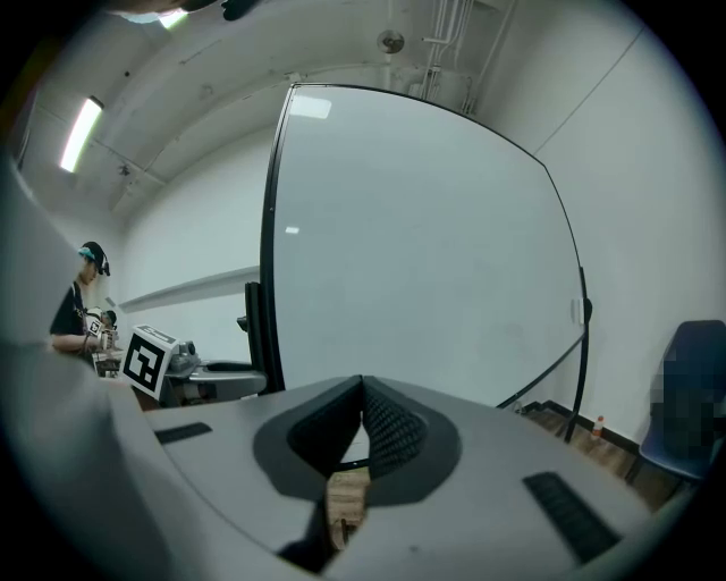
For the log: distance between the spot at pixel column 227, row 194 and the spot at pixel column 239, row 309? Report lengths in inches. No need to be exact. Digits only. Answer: 39
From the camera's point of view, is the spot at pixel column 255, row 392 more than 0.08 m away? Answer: yes
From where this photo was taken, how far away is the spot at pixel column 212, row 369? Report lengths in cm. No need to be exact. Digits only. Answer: 19
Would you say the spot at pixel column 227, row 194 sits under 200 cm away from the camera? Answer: yes
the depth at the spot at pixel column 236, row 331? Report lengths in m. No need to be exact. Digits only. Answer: 1.05
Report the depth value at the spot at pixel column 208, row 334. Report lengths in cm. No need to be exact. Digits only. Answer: 108
